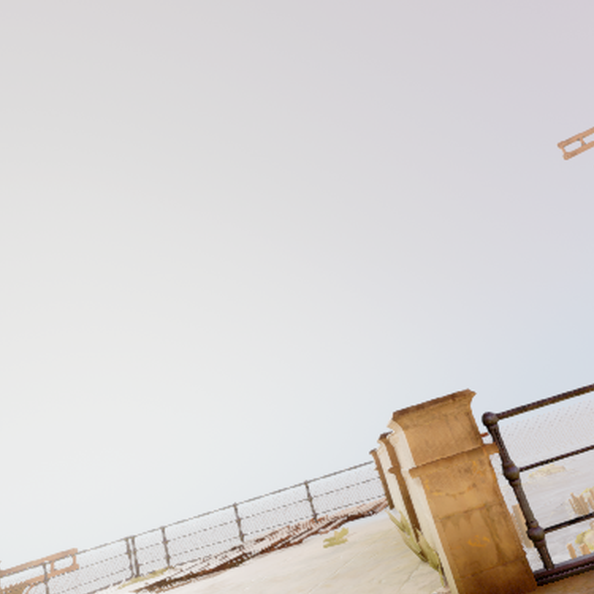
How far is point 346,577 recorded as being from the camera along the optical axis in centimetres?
489

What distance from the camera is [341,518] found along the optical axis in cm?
1020

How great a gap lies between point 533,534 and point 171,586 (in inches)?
283

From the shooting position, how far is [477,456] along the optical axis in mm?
3039

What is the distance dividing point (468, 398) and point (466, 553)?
91cm

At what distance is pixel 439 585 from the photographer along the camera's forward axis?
3590 millimetres

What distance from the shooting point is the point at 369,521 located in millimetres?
9007

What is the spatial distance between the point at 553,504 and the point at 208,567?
5061 cm

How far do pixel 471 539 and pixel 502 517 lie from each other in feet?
0.77

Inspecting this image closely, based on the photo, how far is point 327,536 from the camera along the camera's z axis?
350 inches

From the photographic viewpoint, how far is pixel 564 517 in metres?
41.2

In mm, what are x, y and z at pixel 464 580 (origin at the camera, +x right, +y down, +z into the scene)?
(992, 1661, 2890)

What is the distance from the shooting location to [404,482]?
5291mm

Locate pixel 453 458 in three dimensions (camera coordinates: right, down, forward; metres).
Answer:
(0.97, 1.00, 3.05)

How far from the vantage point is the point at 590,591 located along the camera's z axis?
2.55 m

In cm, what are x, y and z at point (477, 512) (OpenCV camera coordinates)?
(110, 131, 300)
